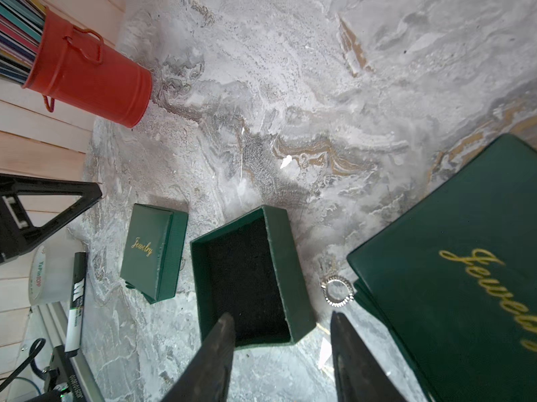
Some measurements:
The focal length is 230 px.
How big is the gap between the gripper tips and the green lift-off lid box at (157, 223)? In inches, please. Answer: 7.8
How far is the small white scrap at (323, 353) from my fingertips? In inches, please. Answer: 3.0
